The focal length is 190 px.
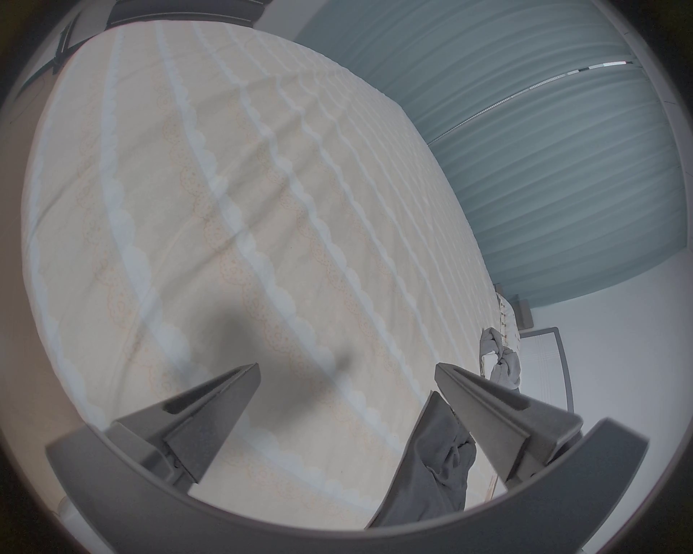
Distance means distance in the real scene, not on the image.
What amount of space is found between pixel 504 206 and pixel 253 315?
1628mm

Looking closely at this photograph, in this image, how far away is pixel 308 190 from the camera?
0.593ft

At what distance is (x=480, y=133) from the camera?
2.885 feet

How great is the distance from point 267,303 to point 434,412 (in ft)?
0.874

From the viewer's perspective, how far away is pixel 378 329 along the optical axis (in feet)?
0.647

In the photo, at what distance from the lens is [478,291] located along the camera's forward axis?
65.5cm

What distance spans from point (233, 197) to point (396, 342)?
22.2 centimetres

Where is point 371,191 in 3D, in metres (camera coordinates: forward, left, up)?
(0.266, -0.039, 0.130)

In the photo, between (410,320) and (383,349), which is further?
(410,320)

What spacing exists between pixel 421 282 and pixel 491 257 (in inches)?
59.03

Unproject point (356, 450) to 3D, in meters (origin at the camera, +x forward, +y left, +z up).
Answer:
(0.134, -0.010, -0.160)

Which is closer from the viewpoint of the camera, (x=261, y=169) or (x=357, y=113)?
(x=261, y=169)

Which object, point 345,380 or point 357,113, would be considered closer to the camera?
point 345,380

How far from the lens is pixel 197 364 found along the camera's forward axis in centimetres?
8.5

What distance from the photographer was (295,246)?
154 mm

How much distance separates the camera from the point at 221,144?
0.124 meters

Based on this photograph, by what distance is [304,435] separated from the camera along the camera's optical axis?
112mm

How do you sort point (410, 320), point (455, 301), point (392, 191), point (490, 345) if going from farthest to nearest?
point (490, 345), point (455, 301), point (392, 191), point (410, 320)

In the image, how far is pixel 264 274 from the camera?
13.0cm

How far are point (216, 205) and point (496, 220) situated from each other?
164.4 cm

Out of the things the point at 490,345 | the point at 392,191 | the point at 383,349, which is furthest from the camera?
the point at 490,345

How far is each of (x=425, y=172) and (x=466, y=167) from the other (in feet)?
2.828

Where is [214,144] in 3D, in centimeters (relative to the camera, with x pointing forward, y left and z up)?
(12.0, 11.3, 11.6)
